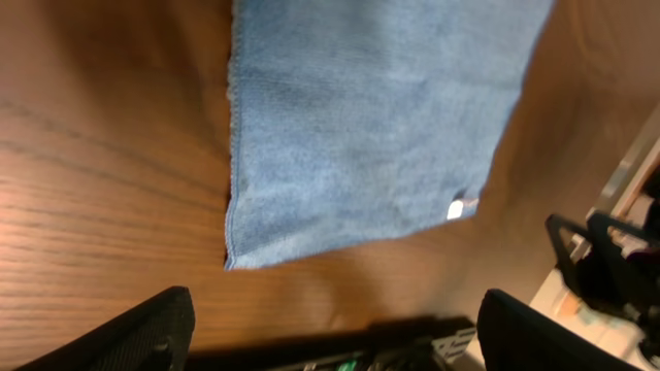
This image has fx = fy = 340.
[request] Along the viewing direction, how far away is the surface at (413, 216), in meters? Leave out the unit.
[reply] 0.315
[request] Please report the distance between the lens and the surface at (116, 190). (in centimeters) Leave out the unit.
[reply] 15.5
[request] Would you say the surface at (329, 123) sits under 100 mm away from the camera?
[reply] Nope
